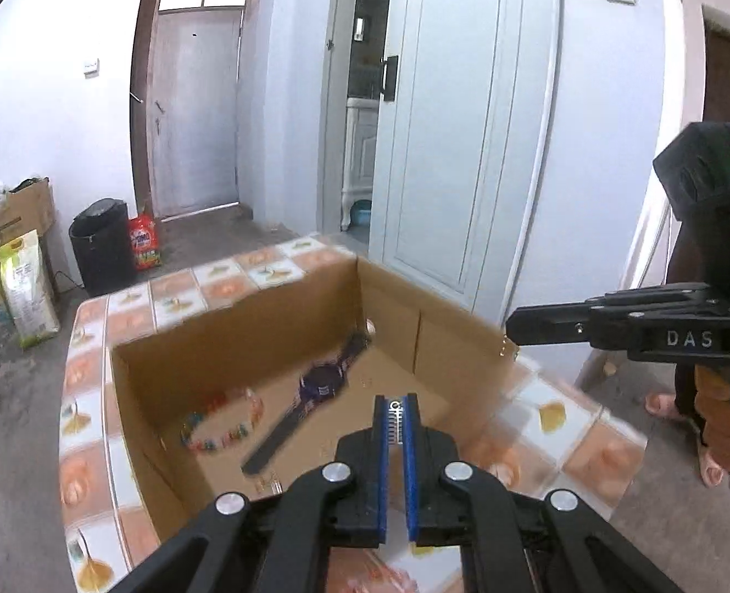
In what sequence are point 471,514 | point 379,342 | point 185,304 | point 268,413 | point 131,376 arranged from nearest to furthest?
1. point 471,514
2. point 131,376
3. point 268,413
4. point 379,342
5. point 185,304

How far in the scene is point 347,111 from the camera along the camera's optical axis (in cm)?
165.3

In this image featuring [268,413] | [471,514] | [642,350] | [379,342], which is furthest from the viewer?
[379,342]

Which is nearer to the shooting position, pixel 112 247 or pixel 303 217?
pixel 112 247

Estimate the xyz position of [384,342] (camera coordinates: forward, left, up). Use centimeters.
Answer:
(41.5, -2.4, -5.7)

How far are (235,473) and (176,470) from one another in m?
0.062

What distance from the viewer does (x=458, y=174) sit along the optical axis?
98.4cm

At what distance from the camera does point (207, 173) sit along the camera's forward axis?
99.45 inches

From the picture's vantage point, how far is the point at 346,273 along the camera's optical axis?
394 millimetres

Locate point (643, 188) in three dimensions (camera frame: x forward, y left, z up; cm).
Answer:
(57.7, -65.5, 28.2)

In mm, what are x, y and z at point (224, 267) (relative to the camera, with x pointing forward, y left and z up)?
(641, 284, 63)

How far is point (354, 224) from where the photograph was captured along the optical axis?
2.016 metres

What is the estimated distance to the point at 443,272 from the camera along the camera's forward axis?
3.794 feet

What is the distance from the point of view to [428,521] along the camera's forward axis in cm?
6.4

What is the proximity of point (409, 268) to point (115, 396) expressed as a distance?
1.176m

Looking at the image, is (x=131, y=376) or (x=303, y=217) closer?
(x=131, y=376)

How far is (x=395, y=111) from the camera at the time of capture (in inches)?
43.72

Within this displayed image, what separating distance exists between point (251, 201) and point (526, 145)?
2159 millimetres

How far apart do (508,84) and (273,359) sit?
2.979 feet

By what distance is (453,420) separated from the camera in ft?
0.766

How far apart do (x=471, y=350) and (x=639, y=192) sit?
695 mm

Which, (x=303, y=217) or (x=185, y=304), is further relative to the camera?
(x=303, y=217)

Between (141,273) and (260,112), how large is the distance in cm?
122.6
